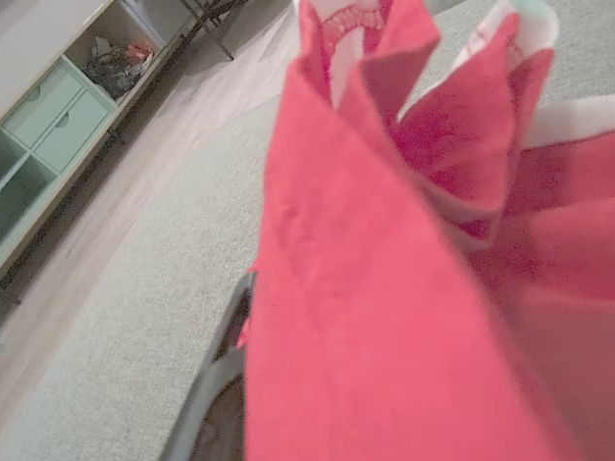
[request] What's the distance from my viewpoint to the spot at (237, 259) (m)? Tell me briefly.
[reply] Measured from the camera, the spot at (237, 259) is 0.284 metres away.
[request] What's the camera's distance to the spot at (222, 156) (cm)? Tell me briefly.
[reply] The spot at (222, 156) sits 43.2 centimetres from the camera.
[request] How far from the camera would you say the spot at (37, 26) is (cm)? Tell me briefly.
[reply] Looking through the camera, the spot at (37, 26) is about 234.6 centimetres away.
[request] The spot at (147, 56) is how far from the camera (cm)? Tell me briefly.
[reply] From the viewpoint of this photo, the spot at (147, 56) is 248.4 centimetres away.
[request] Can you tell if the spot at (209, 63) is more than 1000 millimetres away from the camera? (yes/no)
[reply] yes
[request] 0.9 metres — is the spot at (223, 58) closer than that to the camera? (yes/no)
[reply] no
